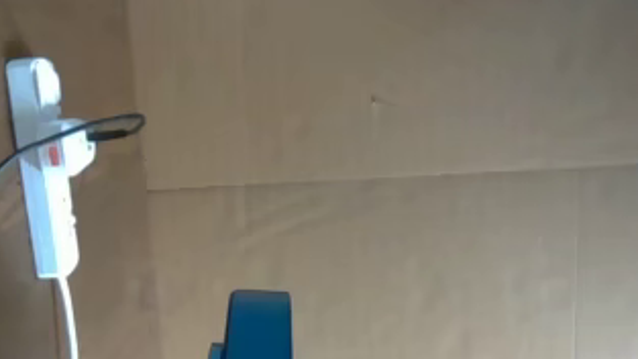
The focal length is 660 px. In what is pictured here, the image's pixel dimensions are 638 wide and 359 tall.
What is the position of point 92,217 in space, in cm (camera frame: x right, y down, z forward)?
(-27.5, 4.6, 77.8)

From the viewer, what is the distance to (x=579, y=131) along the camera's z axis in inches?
38.55

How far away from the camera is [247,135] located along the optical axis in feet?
3.308

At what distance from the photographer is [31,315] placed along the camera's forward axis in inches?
23.25

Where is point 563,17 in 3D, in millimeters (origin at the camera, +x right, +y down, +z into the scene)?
(329, -220, 952)

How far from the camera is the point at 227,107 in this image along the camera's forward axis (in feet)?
3.293

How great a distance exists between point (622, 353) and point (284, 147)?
0.600 meters

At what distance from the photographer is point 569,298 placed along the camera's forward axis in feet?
3.371

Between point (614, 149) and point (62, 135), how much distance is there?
2.501ft

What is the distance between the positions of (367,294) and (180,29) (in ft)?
1.631

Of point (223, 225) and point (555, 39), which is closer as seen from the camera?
point (555, 39)

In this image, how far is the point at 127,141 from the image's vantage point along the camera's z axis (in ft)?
3.117

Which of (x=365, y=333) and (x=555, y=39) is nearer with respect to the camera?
(x=555, y=39)

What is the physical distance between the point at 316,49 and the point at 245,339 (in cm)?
90.7

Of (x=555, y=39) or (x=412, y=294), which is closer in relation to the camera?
(x=555, y=39)

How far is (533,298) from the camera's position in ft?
3.382

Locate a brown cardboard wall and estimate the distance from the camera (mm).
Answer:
(408,151), 999 mm

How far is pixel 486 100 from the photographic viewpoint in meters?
0.979
